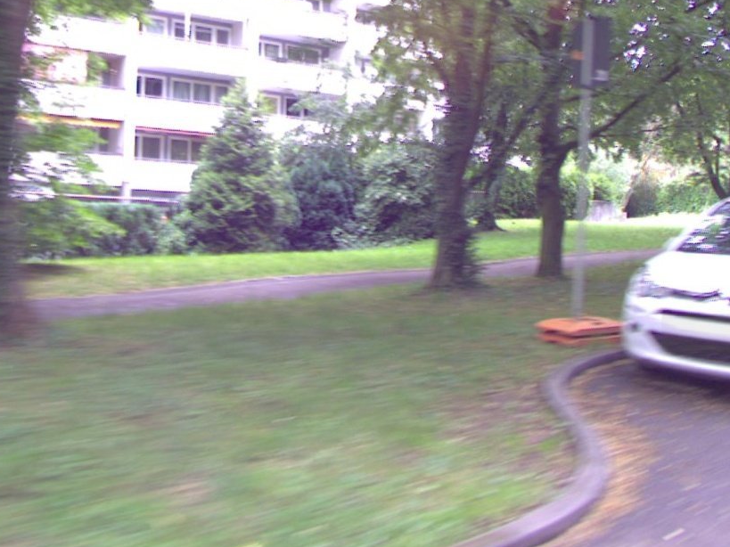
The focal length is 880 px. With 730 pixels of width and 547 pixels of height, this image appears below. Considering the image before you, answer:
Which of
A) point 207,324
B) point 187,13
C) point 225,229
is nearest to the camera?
point 207,324

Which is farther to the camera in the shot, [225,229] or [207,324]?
[225,229]

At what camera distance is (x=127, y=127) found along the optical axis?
34804 millimetres

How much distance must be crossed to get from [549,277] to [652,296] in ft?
27.1

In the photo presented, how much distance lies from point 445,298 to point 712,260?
4879 millimetres

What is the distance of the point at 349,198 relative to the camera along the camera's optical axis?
3277cm

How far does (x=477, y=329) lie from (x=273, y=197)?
18943 mm

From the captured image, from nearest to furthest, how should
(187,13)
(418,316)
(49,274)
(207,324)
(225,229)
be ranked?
(207,324)
(418,316)
(49,274)
(225,229)
(187,13)

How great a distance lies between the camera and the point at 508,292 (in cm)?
1261

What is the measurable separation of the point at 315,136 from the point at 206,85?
8066 millimetres

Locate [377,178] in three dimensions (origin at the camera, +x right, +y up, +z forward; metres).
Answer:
(0.39, 3.27, 31.75)

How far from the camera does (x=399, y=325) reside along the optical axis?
9.15 m

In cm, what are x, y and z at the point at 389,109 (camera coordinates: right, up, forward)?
(47, 326, 1829)

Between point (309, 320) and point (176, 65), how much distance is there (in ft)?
100

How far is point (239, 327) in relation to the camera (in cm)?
870

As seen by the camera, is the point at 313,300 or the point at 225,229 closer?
the point at 313,300

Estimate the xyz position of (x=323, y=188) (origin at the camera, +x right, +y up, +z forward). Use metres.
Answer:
(-1.52, 2.91, 31.55)

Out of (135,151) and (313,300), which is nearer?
(313,300)

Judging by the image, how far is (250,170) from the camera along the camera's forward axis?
28.0 metres

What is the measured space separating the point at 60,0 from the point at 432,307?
484 inches

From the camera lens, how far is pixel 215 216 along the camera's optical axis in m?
26.6

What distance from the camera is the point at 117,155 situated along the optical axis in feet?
114

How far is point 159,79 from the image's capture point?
127 ft
